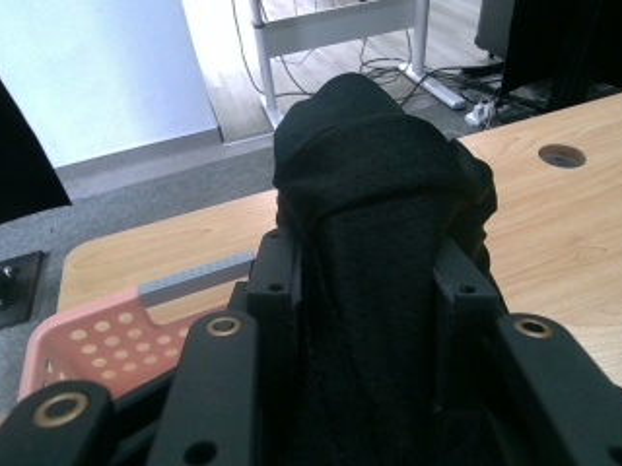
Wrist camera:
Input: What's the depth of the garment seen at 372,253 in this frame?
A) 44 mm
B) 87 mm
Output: B
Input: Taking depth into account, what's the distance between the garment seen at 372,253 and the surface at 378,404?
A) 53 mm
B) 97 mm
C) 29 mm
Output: C
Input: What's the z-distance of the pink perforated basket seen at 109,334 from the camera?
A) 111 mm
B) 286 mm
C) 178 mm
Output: B
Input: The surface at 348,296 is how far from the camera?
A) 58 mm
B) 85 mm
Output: B
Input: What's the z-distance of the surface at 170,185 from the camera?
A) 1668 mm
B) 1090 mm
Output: A
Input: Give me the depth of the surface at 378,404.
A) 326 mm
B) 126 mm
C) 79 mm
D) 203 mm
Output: C
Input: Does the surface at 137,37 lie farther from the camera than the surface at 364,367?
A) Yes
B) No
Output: A
